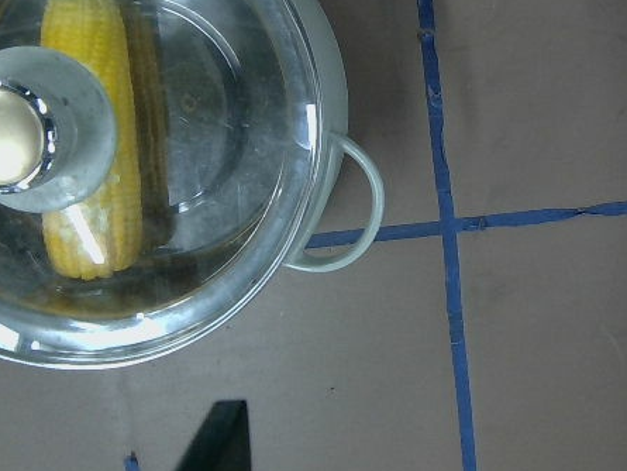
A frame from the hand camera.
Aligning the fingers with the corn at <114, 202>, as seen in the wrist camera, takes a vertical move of 2.7 centimetres up.
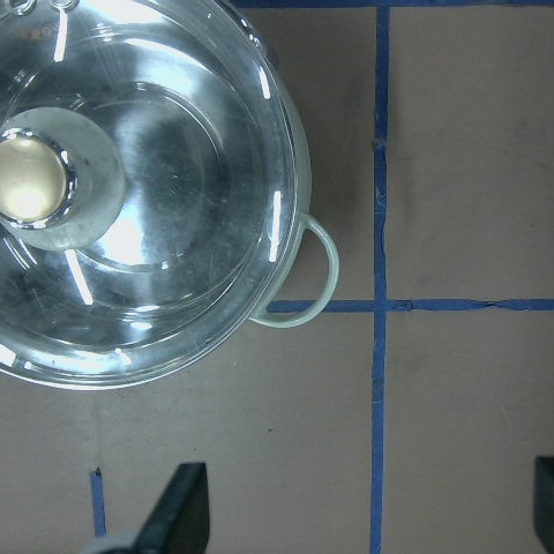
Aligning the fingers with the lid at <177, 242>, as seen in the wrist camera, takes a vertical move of 6.2 centimetres up.
